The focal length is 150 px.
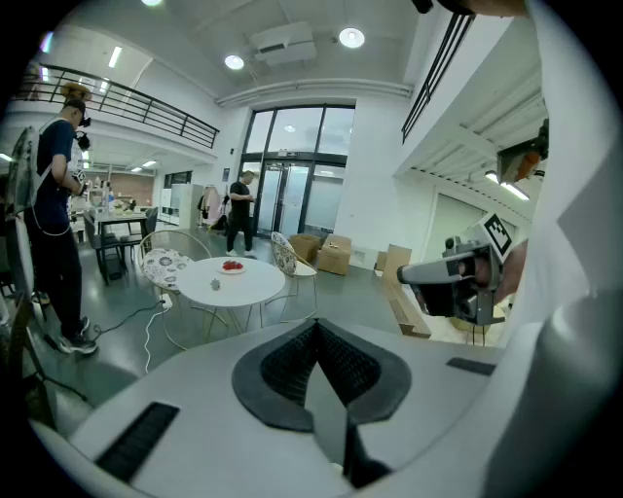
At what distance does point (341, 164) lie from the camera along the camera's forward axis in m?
3.609

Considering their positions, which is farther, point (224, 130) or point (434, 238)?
point (224, 130)

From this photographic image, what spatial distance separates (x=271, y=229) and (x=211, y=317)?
3480 millimetres

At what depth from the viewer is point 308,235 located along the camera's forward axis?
11.602ft

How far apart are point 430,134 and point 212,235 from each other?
5161 mm

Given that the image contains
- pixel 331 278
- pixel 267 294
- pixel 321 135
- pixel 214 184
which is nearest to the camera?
pixel 267 294

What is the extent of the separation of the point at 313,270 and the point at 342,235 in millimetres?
2420

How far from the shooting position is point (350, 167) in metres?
3.319

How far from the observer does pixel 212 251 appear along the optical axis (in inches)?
107.64

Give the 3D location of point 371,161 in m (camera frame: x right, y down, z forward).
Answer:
(1.362, -2.110, 3.171)

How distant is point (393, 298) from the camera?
2.282m

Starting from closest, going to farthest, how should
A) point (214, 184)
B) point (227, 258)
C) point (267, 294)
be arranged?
point (267, 294) < point (227, 258) < point (214, 184)

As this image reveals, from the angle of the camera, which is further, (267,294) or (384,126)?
(384,126)

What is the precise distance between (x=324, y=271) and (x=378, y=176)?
102.30 inches

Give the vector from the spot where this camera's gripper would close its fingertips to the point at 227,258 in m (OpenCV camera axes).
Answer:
(-0.529, 0.007, 0.684)

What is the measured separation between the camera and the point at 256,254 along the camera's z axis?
3.075 m

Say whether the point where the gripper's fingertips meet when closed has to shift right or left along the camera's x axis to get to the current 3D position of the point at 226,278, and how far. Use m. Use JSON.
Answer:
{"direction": "left", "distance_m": 0.395}

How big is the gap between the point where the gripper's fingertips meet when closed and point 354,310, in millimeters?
1859

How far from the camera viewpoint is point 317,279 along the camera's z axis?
7.955 ft

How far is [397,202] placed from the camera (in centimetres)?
320.6

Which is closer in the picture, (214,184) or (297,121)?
(297,121)

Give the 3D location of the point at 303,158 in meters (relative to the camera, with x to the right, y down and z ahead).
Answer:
(-0.344, -2.531, 3.743)

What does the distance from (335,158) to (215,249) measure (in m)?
3.734

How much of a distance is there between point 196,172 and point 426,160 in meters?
7.013

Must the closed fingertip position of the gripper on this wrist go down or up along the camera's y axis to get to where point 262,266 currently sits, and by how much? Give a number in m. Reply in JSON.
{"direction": "down", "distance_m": 0.051}

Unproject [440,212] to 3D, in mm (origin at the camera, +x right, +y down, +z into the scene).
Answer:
(3149, -900, 3006)

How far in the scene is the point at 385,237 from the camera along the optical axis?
3.389 metres
